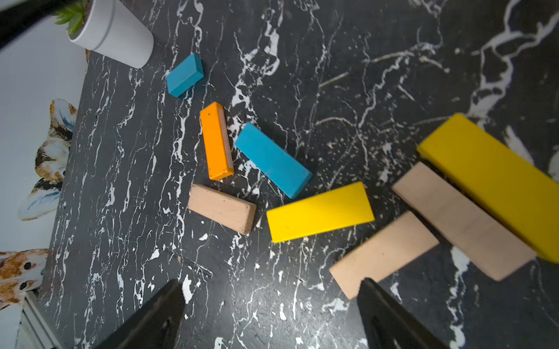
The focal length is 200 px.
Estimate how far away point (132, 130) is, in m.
0.35
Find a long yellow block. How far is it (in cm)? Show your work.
Position in the image: (338, 208)
Edge pixels: (269, 225), (368, 200)
Size in the image = √((368 - 269)² + (225 - 200)²) = 102 px
Real size ≈ 9.0 cm
Depth = focal length · real size / size in the image = 200 · 9.0 / 102 = 17.6 cm
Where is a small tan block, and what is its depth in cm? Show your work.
Position in the image: (228, 210)
Edge pixels: (216, 221), (226, 194)
Size in the image = √((226 - 216)² + (221 - 194)²) = 29 px
Real size ≈ 3.1 cm
Depth = focal length · real size / size in the image = 200 · 3.1 / 29 = 21.4 cm
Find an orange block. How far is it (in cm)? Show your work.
Position in the image: (212, 118)
Edge pixels: (210, 104), (222, 178)
Size in the image = √((222 - 210)² + (178 - 104)²) = 75 px
Real size ≈ 9.0 cm
Depth = focal length · real size / size in the image = 200 · 9.0 / 75 = 24.0 cm
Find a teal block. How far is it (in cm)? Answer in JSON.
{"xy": [187, 74], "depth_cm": 27.5}
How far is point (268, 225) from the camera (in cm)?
20.8
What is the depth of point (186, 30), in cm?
31.4
